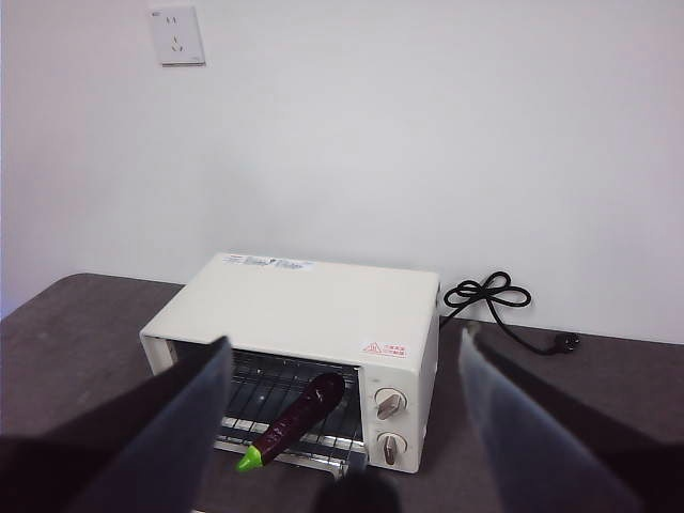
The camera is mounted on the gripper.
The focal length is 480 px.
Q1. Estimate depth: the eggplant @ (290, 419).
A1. 59.0 cm

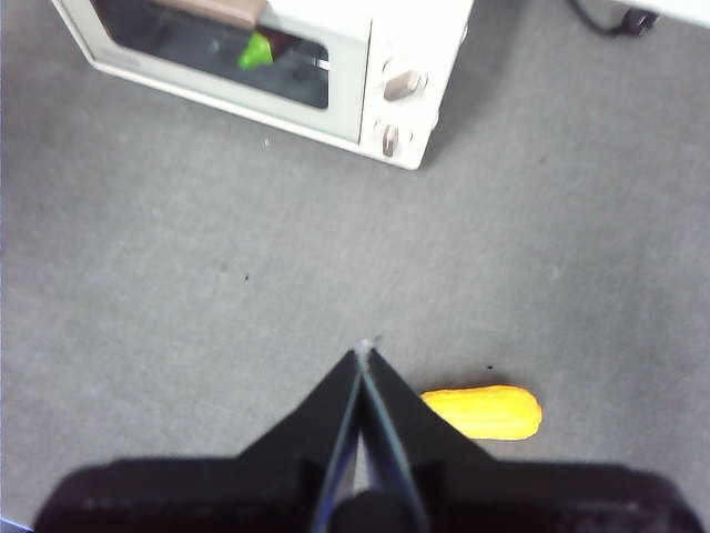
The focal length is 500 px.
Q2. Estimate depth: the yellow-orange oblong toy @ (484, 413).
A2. 42.1 cm

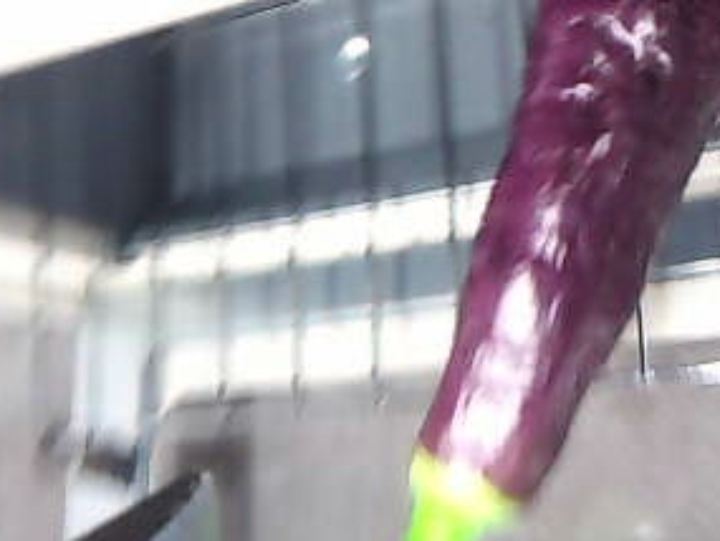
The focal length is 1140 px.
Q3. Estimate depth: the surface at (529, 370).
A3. 22.5 cm

